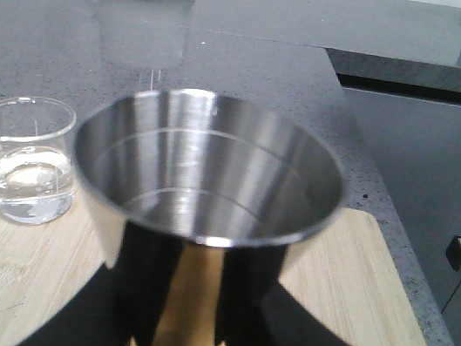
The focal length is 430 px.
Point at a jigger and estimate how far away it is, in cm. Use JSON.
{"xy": [204, 182], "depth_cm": 10.5}
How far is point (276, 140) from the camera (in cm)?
9.1
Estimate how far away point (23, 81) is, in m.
0.465
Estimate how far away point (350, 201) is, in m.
0.339
